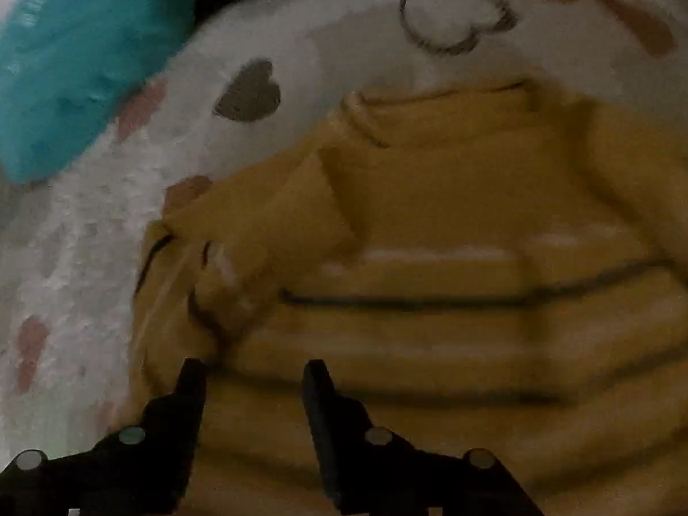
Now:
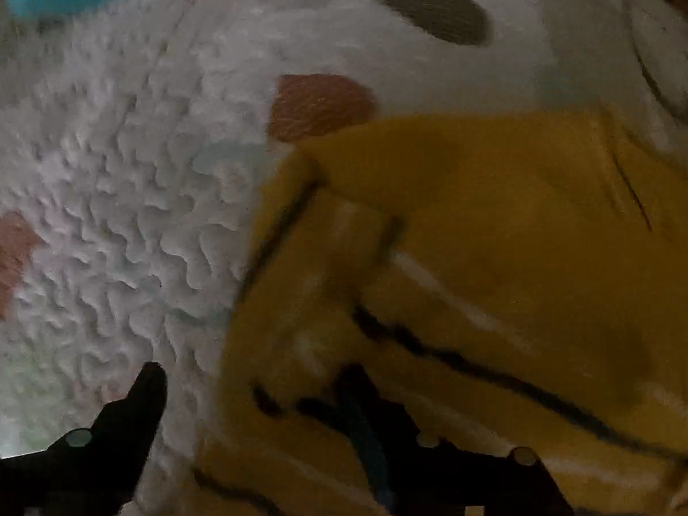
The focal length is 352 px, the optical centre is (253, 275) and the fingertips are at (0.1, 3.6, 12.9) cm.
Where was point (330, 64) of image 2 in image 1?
[191, 170]
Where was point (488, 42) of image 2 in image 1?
[278, 106]
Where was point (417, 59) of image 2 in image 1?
[236, 143]
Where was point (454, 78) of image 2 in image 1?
[253, 145]
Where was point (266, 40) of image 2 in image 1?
[157, 167]
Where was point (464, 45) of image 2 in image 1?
[262, 118]
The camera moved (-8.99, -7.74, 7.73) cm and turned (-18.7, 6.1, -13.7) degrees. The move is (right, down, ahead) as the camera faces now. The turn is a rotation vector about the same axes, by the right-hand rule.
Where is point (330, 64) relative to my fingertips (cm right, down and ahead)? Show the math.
In image 1: (191, 170)
Lens distortion: too large to triangulate
Depth by eye ~ 15.8 cm
Right of the camera ~ 4.1 cm
Down from the camera ~ -11.1 cm
From the fingertips = (right, down, depth) - fingertips = (4.1, -11.1, 15.8) - (0.1, 3.6, 12.9) = (4.0, -14.7, 2.9) cm
If I closed now, would that point be between the fingertips? no
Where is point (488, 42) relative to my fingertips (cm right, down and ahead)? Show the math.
In image 1: (278, 106)
Lens distortion: too large to triangulate
Depth by eye ~ 12.5 cm
Right of the camera ~ 12.7 cm
Down from the camera ~ -12.6 cm
From the fingertips = (right, down, depth) - fingertips = (12.7, -12.6, 12.5) - (0.1, 3.6, 12.9) = (12.6, -16.2, -0.4) cm
If I closed now, would that point be between the fingertips? no
